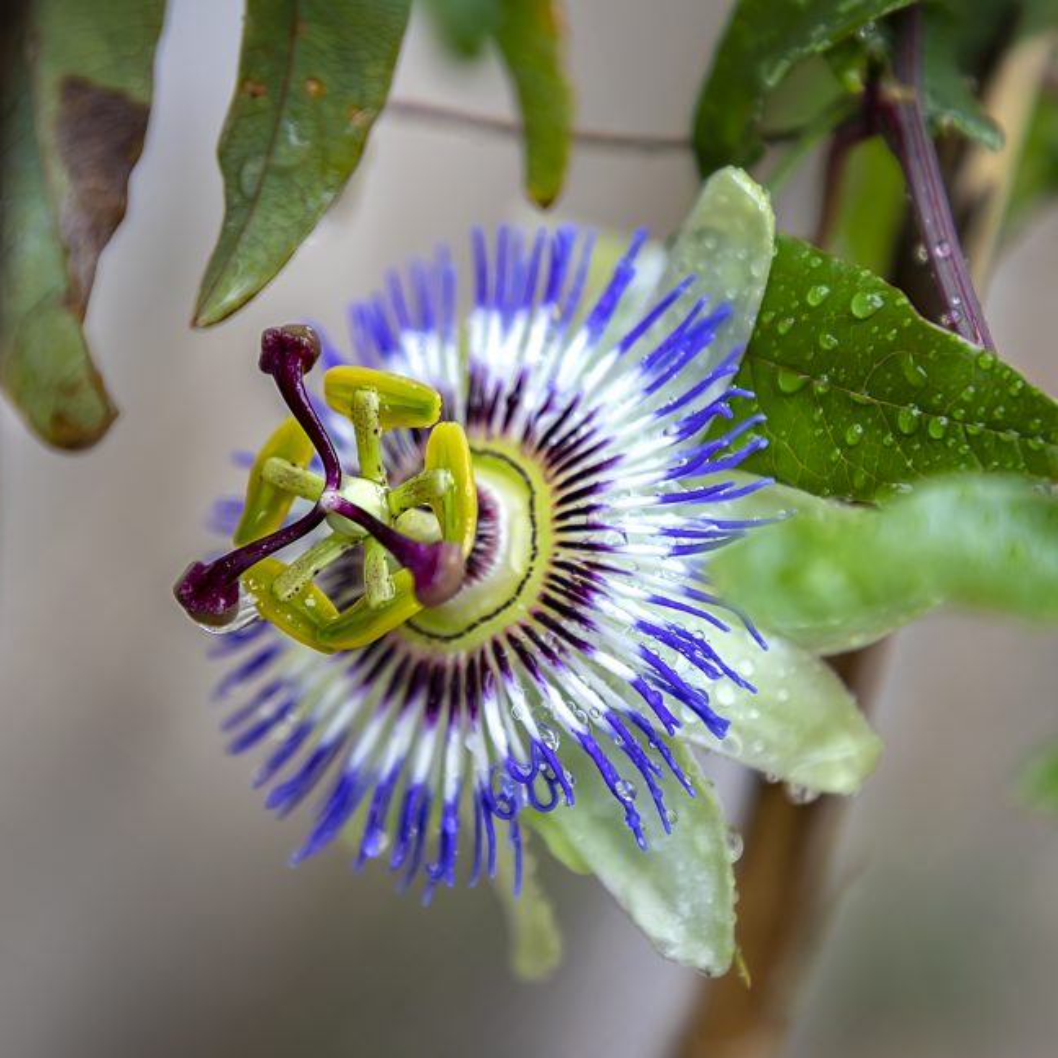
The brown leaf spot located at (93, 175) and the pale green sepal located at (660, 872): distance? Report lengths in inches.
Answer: 3.0 in
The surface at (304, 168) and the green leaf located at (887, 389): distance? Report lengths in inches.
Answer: 2.0 in
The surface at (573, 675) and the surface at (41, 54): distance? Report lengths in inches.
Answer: 2.8 in
